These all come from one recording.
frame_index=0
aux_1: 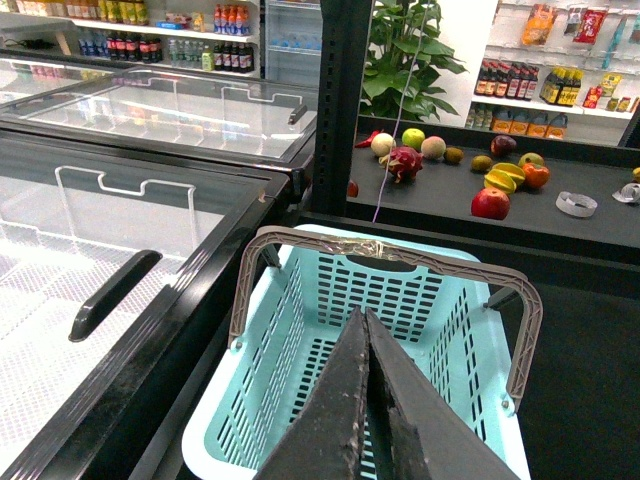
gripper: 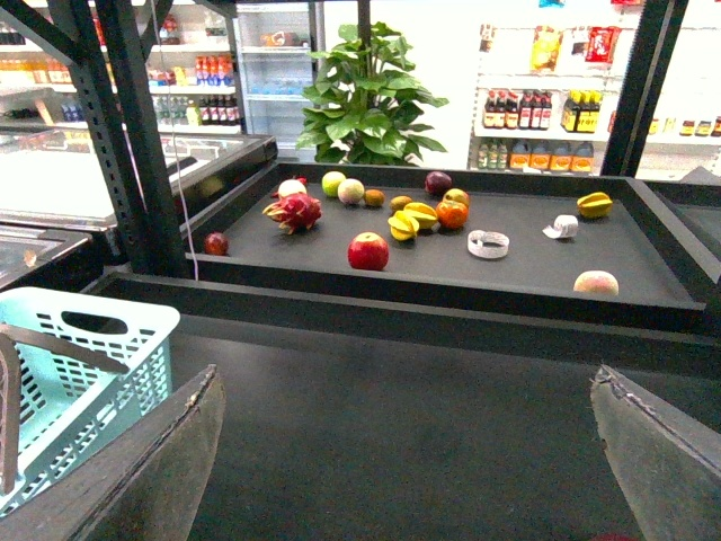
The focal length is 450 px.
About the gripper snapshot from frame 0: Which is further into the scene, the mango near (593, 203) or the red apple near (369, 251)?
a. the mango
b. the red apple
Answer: a. the mango
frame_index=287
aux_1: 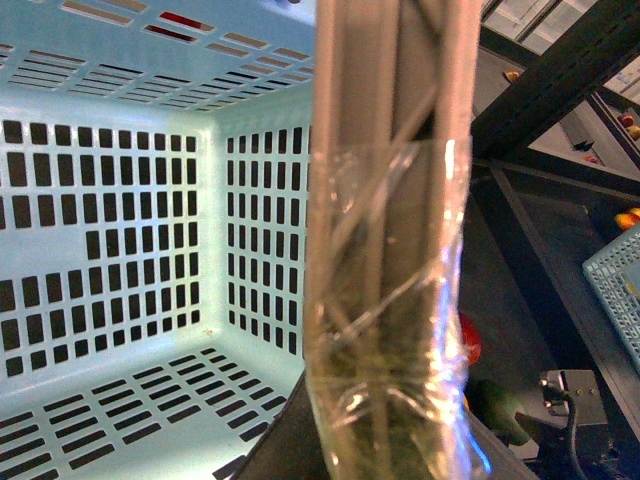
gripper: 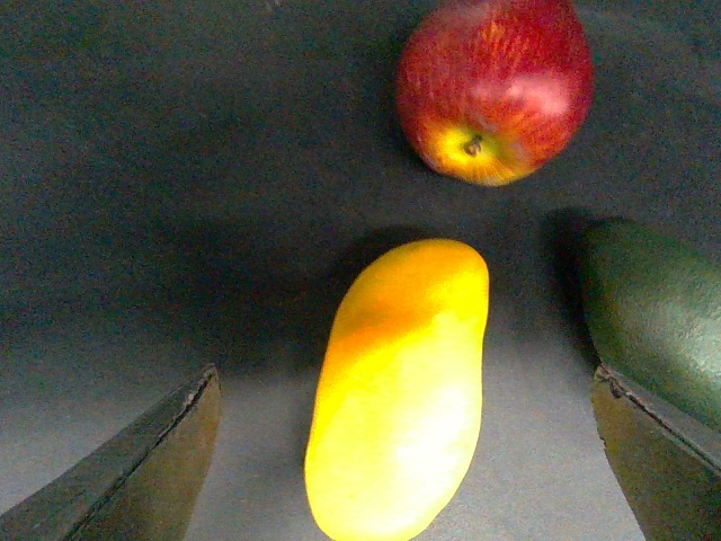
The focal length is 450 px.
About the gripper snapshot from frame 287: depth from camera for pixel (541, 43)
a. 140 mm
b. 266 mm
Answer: a. 140 mm
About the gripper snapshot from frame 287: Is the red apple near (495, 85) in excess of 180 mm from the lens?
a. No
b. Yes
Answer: a. No
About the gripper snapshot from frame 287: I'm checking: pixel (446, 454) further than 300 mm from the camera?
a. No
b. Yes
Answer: a. No
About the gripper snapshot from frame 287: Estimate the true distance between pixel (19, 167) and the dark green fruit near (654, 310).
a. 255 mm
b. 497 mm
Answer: a. 255 mm
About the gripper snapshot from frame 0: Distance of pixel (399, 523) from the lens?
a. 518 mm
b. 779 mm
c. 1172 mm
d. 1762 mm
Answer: a. 518 mm
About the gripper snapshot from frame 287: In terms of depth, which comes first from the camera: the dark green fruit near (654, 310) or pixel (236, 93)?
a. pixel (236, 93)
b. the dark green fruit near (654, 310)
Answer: b. the dark green fruit near (654, 310)
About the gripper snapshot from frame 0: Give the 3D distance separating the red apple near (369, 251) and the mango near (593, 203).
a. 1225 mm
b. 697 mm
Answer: b. 697 mm
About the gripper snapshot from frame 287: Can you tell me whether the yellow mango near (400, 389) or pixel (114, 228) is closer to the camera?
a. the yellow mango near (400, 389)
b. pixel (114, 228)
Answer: a. the yellow mango near (400, 389)
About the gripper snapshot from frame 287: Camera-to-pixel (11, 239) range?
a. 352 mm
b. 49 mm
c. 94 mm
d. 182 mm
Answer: d. 182 mm
